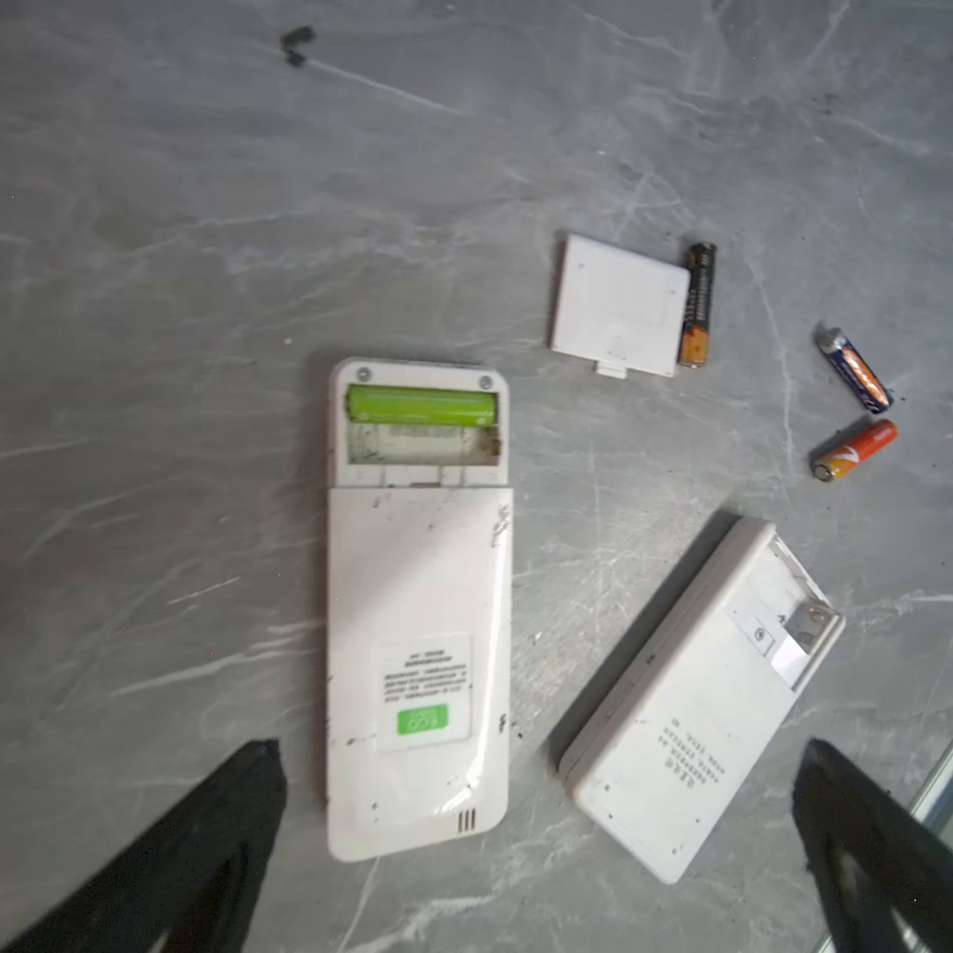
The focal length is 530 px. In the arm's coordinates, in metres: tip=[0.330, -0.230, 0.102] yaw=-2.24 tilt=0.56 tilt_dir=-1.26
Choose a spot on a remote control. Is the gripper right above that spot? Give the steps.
Remote control: at (416, 611)
Going straight down, the gripper lands at: (454, 640)
Error right in the picture ≈ -0.012 m
Error up in the picture ≈ 0.010 m
Picture right, in the arm's axes = (cos(yaw), sin(yaw)) = (cos(-2.24), sin(-2.24)) = (-0.620, -0.784)
Picture up, in the arm's axes = (-sin(yaw), cos(yaw)) = (0.784, -0.620)
Move = error right * picture right + error up * picture up = -0.012 * (-0.620, -0.784) + 0.010 * (0.784, -0.620) = (0.015, 0.003) m
New position = tip + move = (0.330, -0.230) + (0.015, 0.003) = (0.345, -0.227) m
Length of the move = sqrt(0.015^2 + 0.003^2) = 0.015 m
Lined up (within 0.02 m)? 0.015 < 0.02, so yes
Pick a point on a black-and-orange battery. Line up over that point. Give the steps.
Black-and-orange battery: at (697, 304)
Going straight down, the gripper lands at: (454, 640)
Error right in the picture ≈ 0.093 m
Error up in the picture ≈ 0.107 m
Picture right, in the arm's axes = (cos(yaw), sin(yaw)) = (cos(-2.24), sin(-2.24)) = (-0.620, -0.784)
Picture up, in the arm's axes = (-sin(yaw), cos(yaw)) = (0.784, -0.620)
Move = error right * picture right + error up * picture up = 0.093 * (-0.620, -0.784) + 0.107 * (0.784, -0.620) = (0.026, -0.139) m
New position = tip + move = (0.330, -0.230) + (0.026, -0.139) = (0.356, -0.369) m
Length of the move = sqrt(0.026^2 + (-0.139)^2) = 0.141 m
Lined up already (within 0.02 m)? 0.141 >= 0.02, so no
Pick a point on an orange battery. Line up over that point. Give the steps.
Orange battery: at (854, 449)
Going straight down, the gripper lands at: (454, 640)
Error right in the picture ≈ 0.176 m
Error up in the picture ≈ 0.056 m
Picture right, in the arm's axes = (cos(yaw), sin(yaw)) = (cos(-2.24), sin(-2.24)) = (-0.620, -0.784)
Picture up, in the arm's axes = (-sin(yaw), cos(yaw)) = (0.784, -0.620)
Move = error right * picture right + error up * picture up = 0.176 * (-0.620, -0.784) + 0.056 * (0.784, -0.620) = (-0.065, -0.173) m
New position = tip + move = (0.330, -0.230) + (-0.065, -0.173) = (0.265, -0.403) m
Length of the move = sqrt((-0.065)^2 + (-0.173)^2) = 0.185 m
Lined up already (within 0.02 m)? 0.185 >= 0.02, so no
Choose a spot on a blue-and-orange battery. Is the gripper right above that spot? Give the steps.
Blue-and-orange battery: at (854, 369)
Going straight down, the gripper lands at: (454, 640)
Error right in the picture ≈ 0.175 m
Error up in the picture ≈ 0.089 m
Picture right, in the arm's axes = (cos(yaw), sin(yaw)) = (cos(-2.24), sin(-2.24)) = (-0.620, -0.784)
Picture up, in the arm's axes = (-sin(yaw), cos(yaw)) = (0.784, -0.620)
Move = error right * picture right + error up * picture up = 0.175 * (-0.620, -0.784) + 0.089 * (0.784, -0.620) = (-0.039, -0.192) m
New position = tip + move = (0.330, -0.230) + (-0.039, -0.192) = (0.291, -0.422) m
Length of the move = sqrt((-0.039)^2 + (-0.192)^2) = 0.196 m
Lined up (within 0.02 m)? 0.196 >= 0.02, so no
